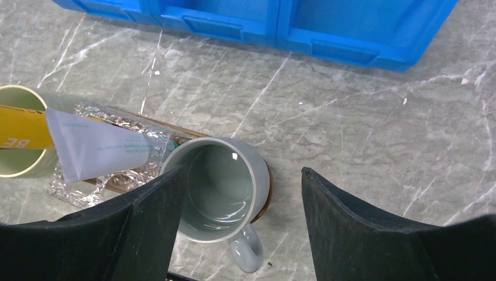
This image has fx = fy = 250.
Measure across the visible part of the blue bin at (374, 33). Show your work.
Actual span ≈ 15.3 cm
Opposite edges: (277, 36), (434, 36)
Apparent span = 434 − 277 = 157 px
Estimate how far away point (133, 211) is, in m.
0.084
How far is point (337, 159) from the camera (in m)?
0.319
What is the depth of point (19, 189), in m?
0.363
